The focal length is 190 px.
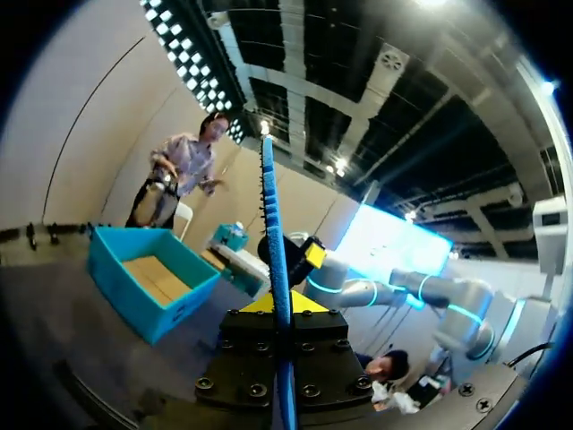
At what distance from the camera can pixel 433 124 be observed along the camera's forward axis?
2725 mm

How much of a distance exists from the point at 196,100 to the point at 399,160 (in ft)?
16.016

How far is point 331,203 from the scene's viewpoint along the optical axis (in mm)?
2239

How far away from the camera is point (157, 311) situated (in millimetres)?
289

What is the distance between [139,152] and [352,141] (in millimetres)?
5122

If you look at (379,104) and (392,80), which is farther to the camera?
(379,104)

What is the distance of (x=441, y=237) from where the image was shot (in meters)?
1.217

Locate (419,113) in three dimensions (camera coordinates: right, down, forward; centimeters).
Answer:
(287.4, -226.3, 279.5)

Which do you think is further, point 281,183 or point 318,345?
point 281,183

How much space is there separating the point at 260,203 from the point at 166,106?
1.671 meters

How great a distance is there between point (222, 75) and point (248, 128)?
251.5cm

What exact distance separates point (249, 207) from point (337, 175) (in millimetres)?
4968

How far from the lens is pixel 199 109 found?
6.102 feet

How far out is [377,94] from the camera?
3.107m

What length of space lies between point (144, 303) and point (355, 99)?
191.95 inches

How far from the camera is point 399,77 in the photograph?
241.1 cm

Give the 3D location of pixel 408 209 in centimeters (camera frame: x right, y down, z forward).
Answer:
(432.2, -36.1, 558.4)

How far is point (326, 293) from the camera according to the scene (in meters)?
0.481

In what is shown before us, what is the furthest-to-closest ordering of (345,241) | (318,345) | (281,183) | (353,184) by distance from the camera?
(353,184), (281,183), (345,241), (318,345)

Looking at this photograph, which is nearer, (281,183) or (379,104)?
(281,183)

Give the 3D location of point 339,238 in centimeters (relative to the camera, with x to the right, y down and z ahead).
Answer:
(63.9, 22.2, 212.5)

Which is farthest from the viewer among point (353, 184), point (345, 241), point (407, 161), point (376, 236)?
point (353, 184)

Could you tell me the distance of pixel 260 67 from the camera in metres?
3.937
